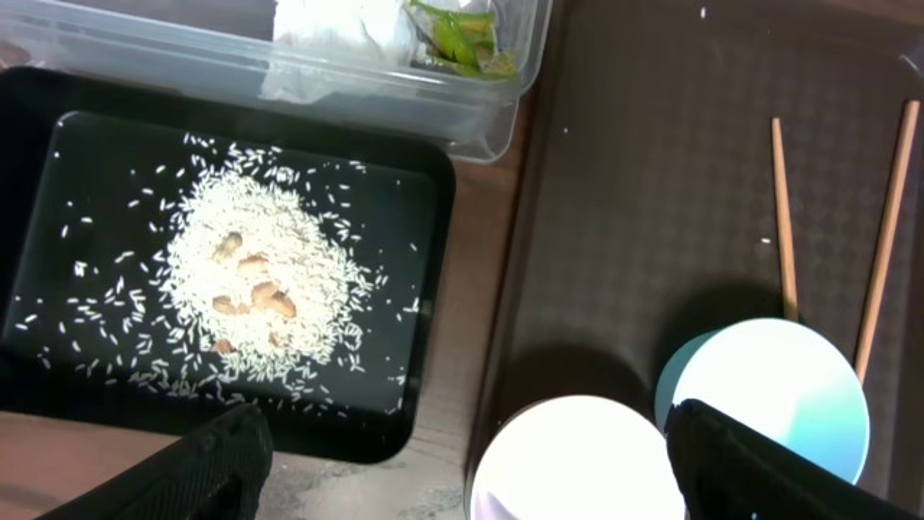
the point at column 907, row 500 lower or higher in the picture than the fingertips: Lower
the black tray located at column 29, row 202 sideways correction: Left by 27 cm
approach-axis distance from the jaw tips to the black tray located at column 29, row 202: 21 cm
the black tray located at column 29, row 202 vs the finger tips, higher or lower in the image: Higher
